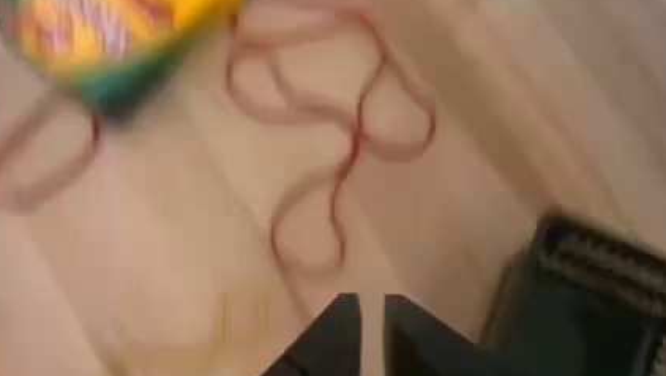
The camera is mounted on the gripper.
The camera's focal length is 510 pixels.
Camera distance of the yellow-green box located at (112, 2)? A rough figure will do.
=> 0.23 m
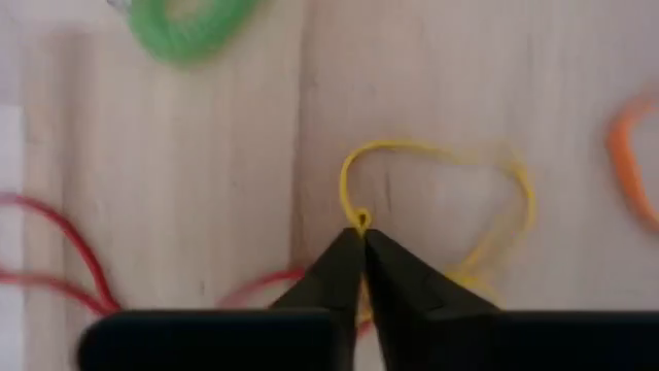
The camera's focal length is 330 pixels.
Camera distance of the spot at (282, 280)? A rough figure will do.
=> 0.11 m
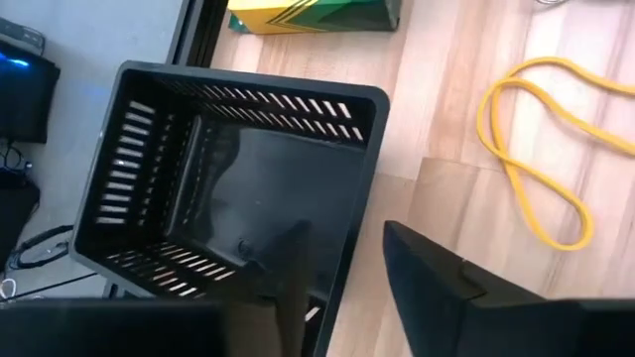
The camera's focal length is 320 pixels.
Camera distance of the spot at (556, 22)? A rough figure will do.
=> 0.15 m
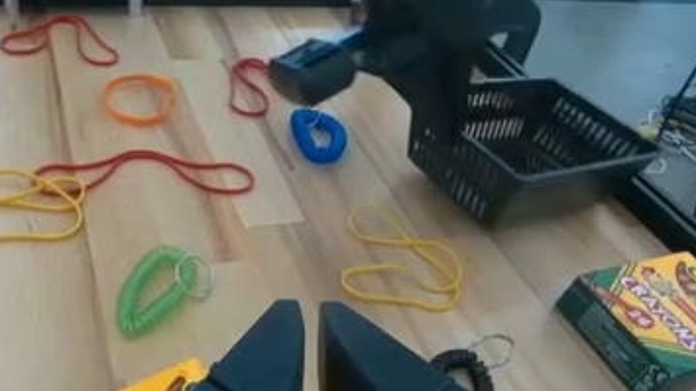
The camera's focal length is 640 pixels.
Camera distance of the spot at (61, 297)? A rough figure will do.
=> 0.31 m
